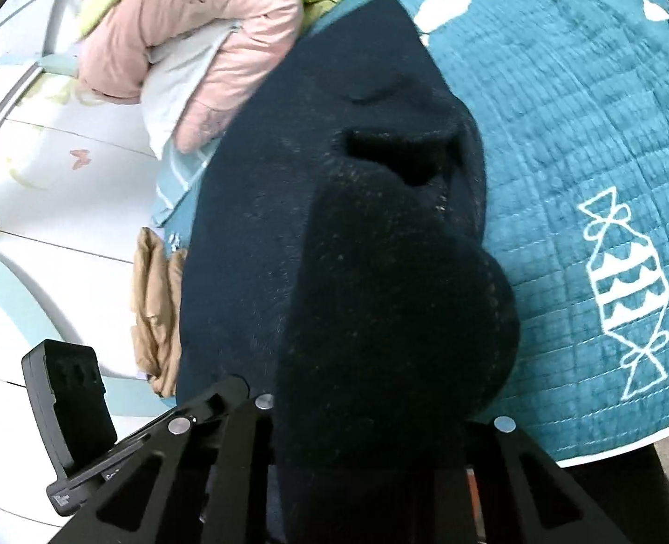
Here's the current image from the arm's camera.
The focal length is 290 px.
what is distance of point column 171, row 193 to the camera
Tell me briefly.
That's 65.6 cm.
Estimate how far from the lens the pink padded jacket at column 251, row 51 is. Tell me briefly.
Depth: 36.5 cm.
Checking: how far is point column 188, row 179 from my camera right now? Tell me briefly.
Somewhere near 62.1 cm.
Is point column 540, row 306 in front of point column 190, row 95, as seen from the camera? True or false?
True.
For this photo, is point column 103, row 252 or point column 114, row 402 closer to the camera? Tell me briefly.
Looks like point column 114, row 402.
